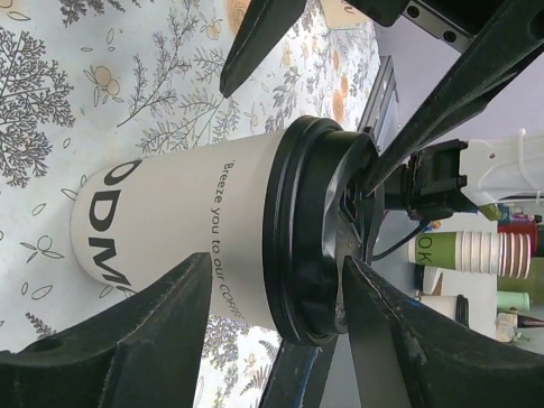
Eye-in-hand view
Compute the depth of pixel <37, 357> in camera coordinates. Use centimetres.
6.4 cm

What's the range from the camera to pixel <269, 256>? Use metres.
0.141 m

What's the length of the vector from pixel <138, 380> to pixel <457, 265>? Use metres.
0.903 m

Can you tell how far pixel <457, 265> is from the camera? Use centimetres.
88.0 cm

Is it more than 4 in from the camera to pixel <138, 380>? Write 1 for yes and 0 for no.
0

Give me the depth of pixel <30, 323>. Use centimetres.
18.4 cm

